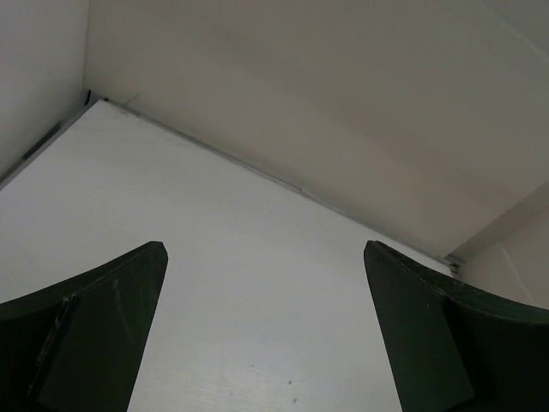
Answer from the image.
Estimate the camera's range to the point at (153, 205). 64.2 centimeters.
Of the point at (440, 390) and the point at (447, 158), which lies nearer to the camera? The point at (440, 390).
What is the depth value of the point at (403, 259)? 11.5 centimeters.
